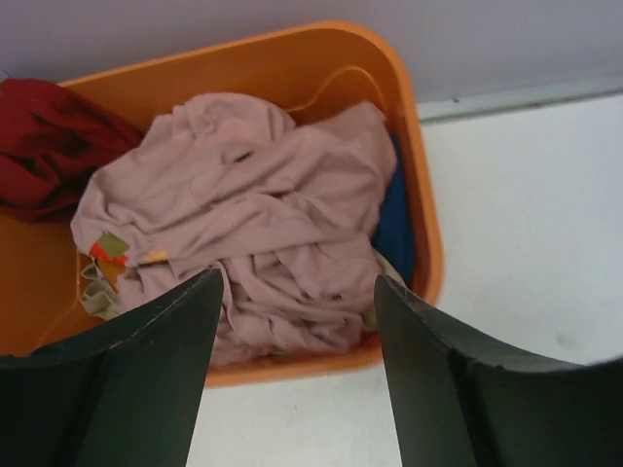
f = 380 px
Which one is more in the foreground, pixel [507, 98] or the dusty-pink t-shirt located at [264, 204]?
=> The dusty-pink t-shirt located at [264, 204]
depth of the blue cloth located at [394, 224]
Answer in inches. Round it.
=> Roughly 12 inches
What is the depth value of the orange basket located at [423, 234]? Answer in inches. Round it.
=> Roughly 11 inches
